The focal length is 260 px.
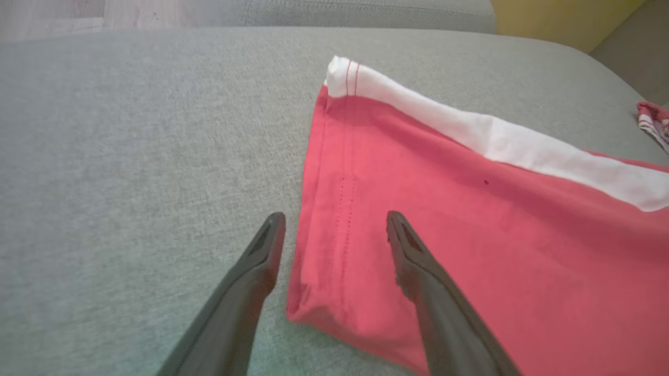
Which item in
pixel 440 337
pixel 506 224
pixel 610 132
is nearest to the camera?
pixel 440 337

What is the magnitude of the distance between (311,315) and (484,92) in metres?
0.232

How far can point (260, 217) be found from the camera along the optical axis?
120 millimetres

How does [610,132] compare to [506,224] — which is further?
[610,132]

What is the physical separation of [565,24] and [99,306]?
0.789 m

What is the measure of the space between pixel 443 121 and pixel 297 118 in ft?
0.281

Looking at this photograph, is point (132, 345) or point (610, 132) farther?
point (610, 132)

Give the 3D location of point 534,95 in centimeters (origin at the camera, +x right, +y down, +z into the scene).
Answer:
(19.6, -10.1, 24.0)

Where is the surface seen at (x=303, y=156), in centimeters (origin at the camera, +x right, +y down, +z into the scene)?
(-1.7, -2.4, 14.3)

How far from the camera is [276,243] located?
87 mm

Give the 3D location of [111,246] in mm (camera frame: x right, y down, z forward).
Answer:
(-92, 20, 101)

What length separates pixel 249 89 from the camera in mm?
162

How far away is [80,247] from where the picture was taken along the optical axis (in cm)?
9.9

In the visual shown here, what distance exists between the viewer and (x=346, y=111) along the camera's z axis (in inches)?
5.96

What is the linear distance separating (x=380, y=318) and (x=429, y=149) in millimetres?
97

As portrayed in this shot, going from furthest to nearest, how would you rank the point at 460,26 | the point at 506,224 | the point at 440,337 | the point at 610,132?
1. the point at 460,26
2. the point at 610,132
3. the point at 506,224
4. the point at 440,337

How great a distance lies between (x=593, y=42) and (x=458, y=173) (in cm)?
78.8

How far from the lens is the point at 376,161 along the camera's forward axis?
0.143m

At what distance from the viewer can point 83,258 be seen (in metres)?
0.097

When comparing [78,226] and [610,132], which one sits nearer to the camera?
[78,226]

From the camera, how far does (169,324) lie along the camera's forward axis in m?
0.093

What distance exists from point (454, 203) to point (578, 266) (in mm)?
74

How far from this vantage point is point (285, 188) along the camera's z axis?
0.428 feet
